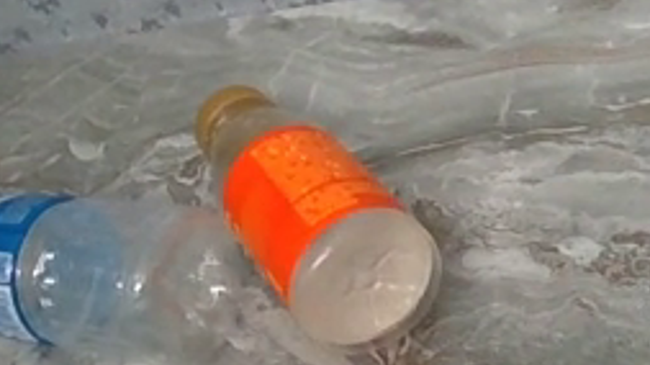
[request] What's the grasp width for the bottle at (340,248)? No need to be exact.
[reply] 6 cm
